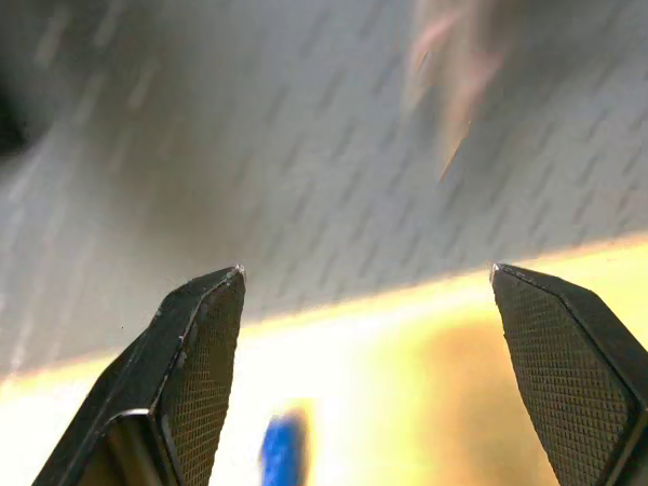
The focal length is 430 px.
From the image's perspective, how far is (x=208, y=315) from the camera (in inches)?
3.01

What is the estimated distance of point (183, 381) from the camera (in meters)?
0.064

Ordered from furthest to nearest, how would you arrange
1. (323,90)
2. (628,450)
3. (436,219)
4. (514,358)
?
1. (436,219)
2. (323,90)
3. (514,358)
4. (628,450)

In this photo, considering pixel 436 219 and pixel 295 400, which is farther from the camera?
pixel 436 219

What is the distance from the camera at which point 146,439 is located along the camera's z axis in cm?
5.8

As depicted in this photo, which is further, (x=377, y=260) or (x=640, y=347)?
(x=377, y=260)

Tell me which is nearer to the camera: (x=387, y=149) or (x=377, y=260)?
(x=387, y=149)

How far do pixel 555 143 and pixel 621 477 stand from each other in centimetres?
22.2

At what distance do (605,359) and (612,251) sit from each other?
0.224 meters

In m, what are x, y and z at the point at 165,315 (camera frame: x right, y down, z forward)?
(-0.027, 0.012, 0.072)

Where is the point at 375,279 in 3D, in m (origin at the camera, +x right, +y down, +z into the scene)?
(0.035, 0.025, 0.293)

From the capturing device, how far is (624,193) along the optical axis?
0.267m

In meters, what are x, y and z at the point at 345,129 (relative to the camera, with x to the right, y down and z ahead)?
(0.011, -0.061, 0.228)

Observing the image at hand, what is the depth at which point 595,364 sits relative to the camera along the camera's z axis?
64 millimetres

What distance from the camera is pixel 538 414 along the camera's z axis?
0.269 feet

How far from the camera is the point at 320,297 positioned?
299 millimetres

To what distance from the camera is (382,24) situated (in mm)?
197

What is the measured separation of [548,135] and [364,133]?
0.106m

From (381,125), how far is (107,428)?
20.2 cm

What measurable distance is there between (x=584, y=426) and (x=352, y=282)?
0.228m

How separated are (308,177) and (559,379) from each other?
18.8cm

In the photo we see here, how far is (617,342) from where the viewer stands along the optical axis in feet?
0.215

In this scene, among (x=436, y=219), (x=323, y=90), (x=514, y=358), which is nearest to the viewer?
(x=514, y=358)
